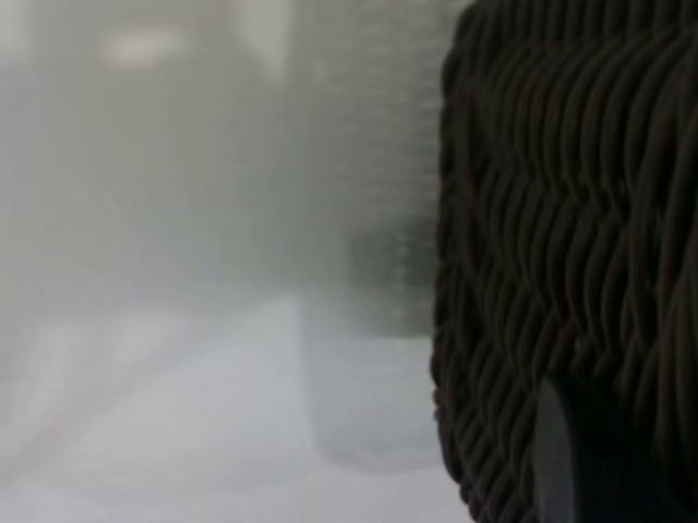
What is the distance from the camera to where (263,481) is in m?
0.239

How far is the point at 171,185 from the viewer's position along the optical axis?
7.54 inches

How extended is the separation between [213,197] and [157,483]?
0.099 m

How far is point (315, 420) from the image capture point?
239mm

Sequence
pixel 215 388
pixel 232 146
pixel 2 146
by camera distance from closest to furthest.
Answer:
pixel 2 146, pixel 232 146, pixel 215 388

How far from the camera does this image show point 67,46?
0.170m

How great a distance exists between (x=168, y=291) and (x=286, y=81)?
0.235 ft

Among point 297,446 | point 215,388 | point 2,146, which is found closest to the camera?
point 2,146

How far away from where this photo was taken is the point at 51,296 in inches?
7.47

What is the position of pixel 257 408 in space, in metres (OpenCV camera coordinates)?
(-0.034, 0.047, 0.228)

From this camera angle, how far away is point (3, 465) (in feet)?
0.661

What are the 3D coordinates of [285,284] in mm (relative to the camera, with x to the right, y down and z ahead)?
(-23, 5, 216)

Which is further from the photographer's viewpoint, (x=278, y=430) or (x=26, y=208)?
(x=278, y=430)

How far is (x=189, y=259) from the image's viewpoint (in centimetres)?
20.1

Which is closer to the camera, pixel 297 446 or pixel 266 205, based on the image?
pixel 266 205

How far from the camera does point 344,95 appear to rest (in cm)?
20.0

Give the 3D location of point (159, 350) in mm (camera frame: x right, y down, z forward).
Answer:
(-61, 25, 207)

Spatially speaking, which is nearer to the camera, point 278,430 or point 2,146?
point 2,146

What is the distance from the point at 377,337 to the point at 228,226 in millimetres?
68

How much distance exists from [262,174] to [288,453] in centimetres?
10.2

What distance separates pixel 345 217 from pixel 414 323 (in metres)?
0.048

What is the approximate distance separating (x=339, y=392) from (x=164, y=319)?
0.069 m

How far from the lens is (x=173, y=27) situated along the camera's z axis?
0.178 metres
